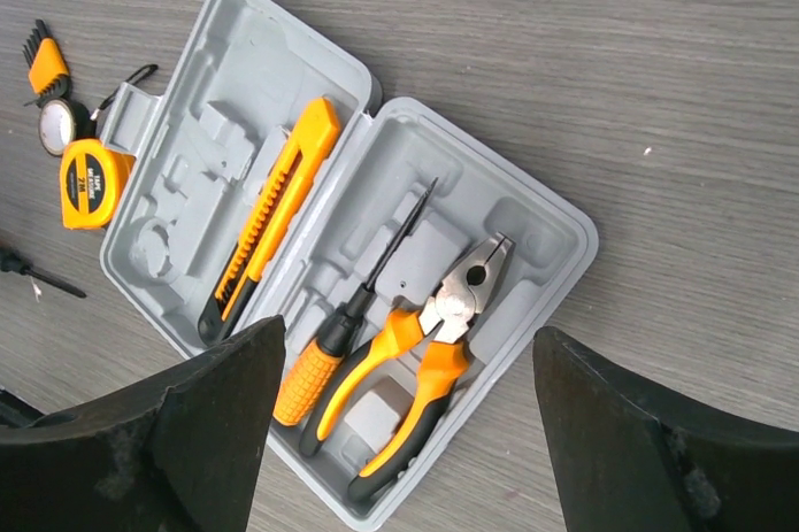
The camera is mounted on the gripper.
Are your fingers closer to the pliers or the screwdriver at (327, 349)? -> pliers
Q: how far are the fingertips from the orange utility knife at (314, 135)? Give it in millimeters. -> 142
